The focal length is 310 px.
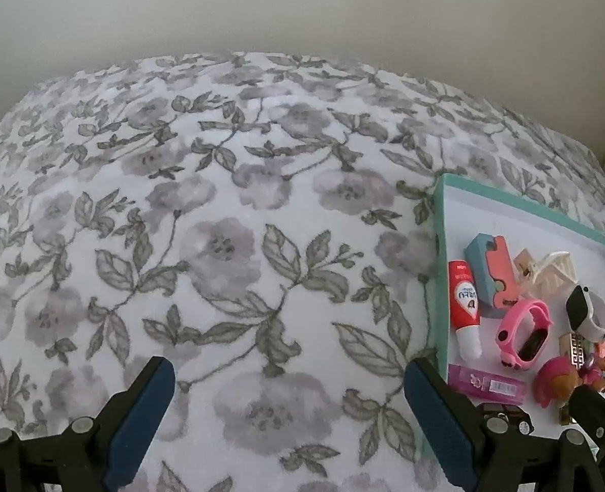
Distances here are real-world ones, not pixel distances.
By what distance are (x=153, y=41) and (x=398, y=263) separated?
0.60 metres

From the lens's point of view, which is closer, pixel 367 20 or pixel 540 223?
pixel 540 223

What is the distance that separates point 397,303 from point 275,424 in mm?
125

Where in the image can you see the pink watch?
(520, 331)

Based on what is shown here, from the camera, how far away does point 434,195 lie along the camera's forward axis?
0.905 feet

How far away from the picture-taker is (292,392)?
7.45 inches

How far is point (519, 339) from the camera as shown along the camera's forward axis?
208 millimetres

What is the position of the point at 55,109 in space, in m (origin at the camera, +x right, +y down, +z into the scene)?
(-0.453, -0.272, 0.407)

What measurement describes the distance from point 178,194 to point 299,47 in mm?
367

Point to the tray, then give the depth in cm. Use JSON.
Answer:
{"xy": [441, 282], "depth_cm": 22.0}

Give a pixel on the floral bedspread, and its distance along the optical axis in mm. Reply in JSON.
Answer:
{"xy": [212, 231], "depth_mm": 256}

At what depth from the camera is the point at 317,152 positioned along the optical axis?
309mm

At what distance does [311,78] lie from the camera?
1.334 ft

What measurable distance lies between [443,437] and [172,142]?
0.35 m

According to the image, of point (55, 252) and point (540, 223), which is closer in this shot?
point (55, 252)

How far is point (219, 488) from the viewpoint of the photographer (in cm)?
15.0

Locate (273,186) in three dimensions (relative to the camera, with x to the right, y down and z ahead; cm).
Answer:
(-2.6, -5.6, 28.6)

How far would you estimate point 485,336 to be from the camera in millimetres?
210

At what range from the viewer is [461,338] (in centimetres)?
19.6

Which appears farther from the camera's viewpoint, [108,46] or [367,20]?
[108,46]
